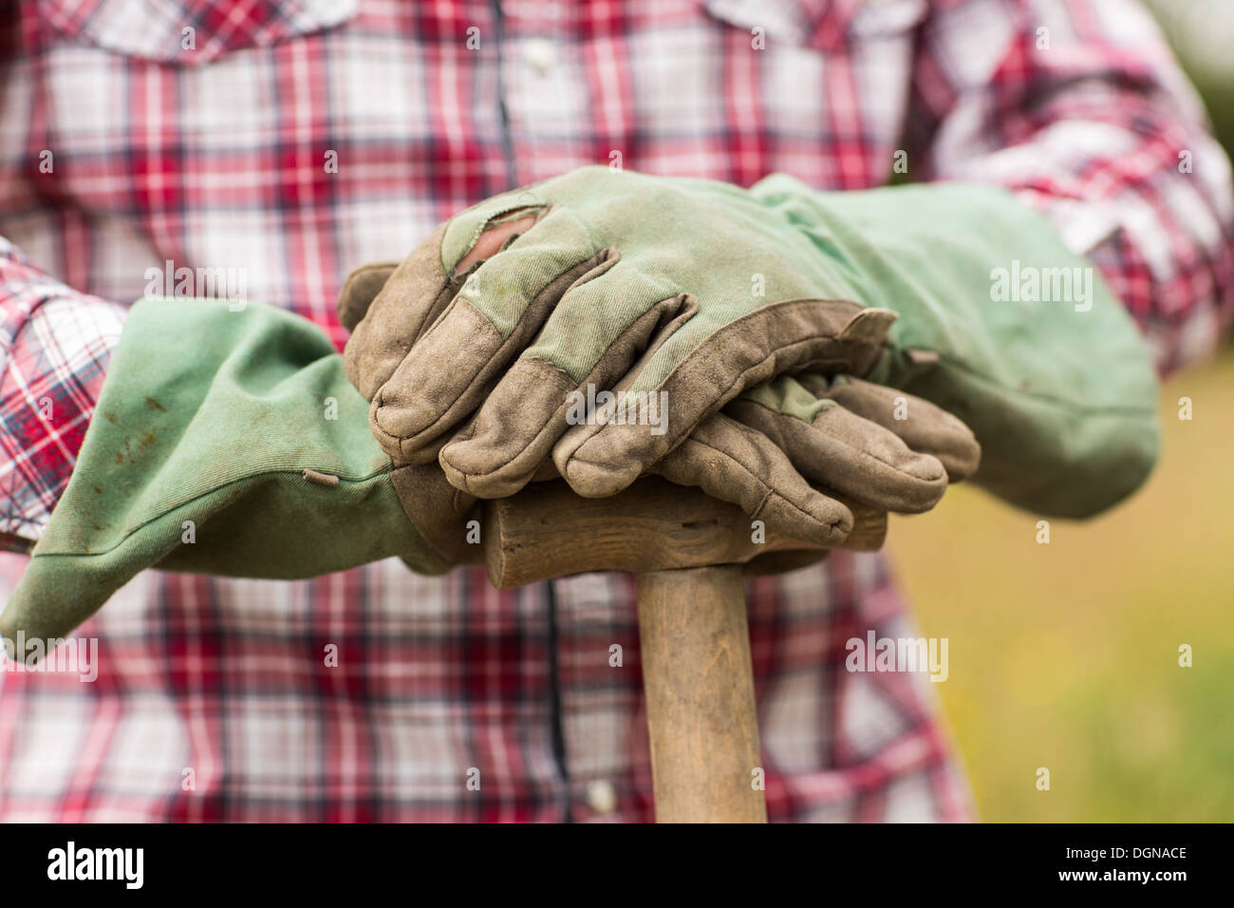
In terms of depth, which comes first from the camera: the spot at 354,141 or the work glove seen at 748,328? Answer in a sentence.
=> It looks like the work glove seen at 748,328 is nearer.
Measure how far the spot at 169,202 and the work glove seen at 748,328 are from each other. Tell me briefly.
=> Somewhere around 28.9 cm.
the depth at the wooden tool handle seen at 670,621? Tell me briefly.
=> Roughly 62.4 cm from the viewpoint.
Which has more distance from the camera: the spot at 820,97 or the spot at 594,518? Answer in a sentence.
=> The spot at 820,97 is the more distant one.
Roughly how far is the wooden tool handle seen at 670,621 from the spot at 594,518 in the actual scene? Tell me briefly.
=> Estimated: 4.6 cm.
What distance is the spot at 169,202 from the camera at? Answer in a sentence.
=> I'd estimate 76.3 cm.
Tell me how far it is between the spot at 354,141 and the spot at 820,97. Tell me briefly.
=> roughly 21.5 cm
